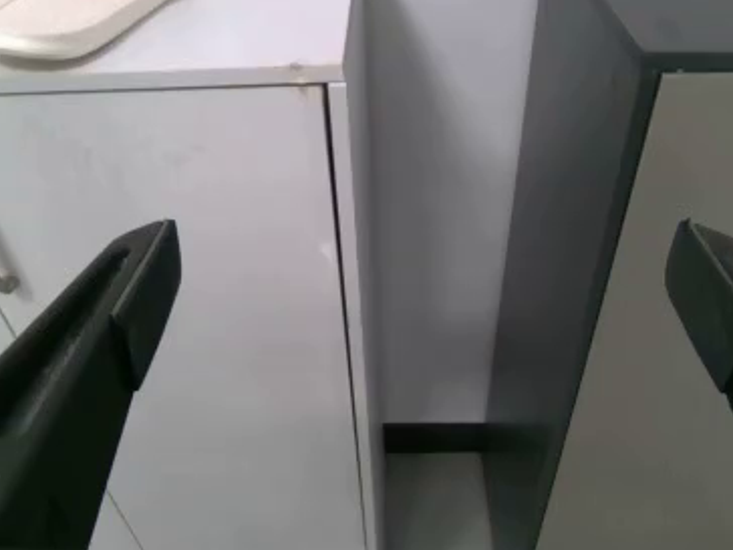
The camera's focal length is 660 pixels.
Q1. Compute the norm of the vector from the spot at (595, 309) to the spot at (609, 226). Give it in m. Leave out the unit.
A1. 0.087

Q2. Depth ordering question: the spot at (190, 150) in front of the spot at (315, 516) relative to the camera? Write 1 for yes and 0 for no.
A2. 1

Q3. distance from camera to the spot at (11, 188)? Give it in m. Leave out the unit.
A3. 0.485

